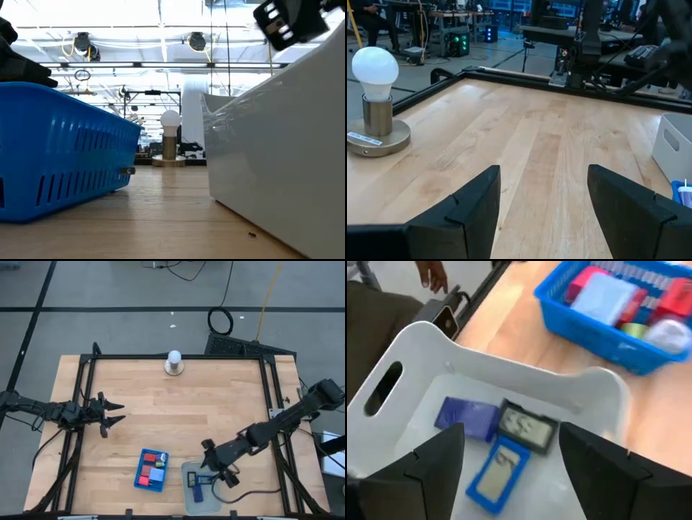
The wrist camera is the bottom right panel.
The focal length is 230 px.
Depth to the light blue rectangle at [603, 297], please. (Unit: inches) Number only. 9.0
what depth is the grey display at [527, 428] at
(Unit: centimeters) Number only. 22.4
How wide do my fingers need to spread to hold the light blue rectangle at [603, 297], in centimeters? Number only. 4.3
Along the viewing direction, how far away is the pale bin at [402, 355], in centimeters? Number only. 21.5
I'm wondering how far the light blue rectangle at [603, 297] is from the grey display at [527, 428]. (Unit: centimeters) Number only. 14.9
